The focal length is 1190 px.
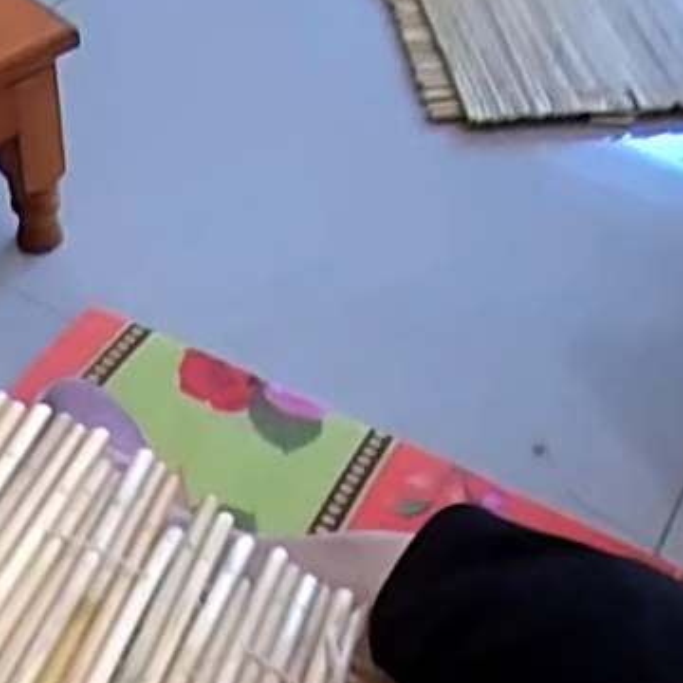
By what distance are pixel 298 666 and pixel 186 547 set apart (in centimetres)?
6.9

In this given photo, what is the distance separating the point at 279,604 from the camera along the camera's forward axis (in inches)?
20.38

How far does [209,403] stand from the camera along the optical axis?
0.96 metres

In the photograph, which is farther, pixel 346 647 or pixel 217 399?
pixel 217 399

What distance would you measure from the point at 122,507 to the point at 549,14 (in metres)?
1.01

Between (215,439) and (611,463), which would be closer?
(215,439)

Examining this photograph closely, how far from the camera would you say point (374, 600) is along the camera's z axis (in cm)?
53.7

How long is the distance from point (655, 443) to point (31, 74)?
0.91m

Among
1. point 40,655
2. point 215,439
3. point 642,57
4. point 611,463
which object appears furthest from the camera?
point 611,463

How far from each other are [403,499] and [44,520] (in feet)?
1.61

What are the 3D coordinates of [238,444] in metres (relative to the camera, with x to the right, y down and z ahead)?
(-0.081, 0.081, 0.931)

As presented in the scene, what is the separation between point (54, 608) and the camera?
0.46 m

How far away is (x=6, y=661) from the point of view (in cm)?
43.4

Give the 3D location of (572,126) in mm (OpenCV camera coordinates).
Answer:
(256, -240, 1321)

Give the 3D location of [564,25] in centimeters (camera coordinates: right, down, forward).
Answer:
(25.1, -35.7, 133.6)

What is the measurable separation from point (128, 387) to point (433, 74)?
1.753 feet

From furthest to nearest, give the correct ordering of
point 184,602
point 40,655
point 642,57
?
point 642,57 > point 184,602 > point 40,655

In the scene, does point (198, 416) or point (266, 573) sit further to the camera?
point (198, 416)

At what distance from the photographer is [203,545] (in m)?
0.52

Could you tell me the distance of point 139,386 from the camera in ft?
3.15

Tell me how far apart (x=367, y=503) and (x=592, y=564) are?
51.5cm

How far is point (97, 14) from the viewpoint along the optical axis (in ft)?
4.56

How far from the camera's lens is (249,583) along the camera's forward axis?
0.51 meters
